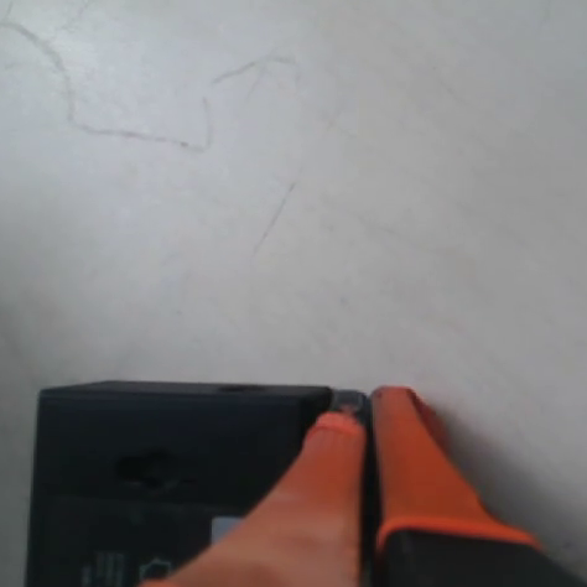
left or right the box near [155, 471]: left
